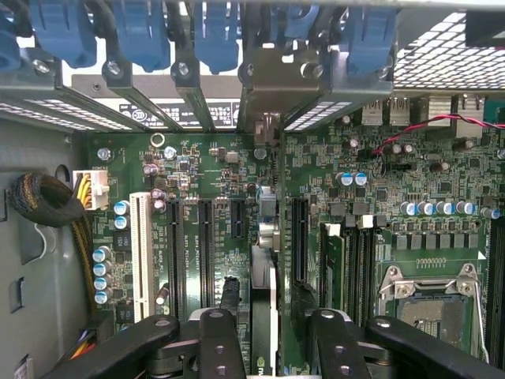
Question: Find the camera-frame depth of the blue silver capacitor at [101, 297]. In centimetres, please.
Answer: Looks like 19.7 cm.

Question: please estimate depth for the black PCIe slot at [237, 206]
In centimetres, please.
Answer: 20.4 cm, roughly.

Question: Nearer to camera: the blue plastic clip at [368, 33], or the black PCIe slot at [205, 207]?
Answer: It looks like the blue plastic clip is nearer.

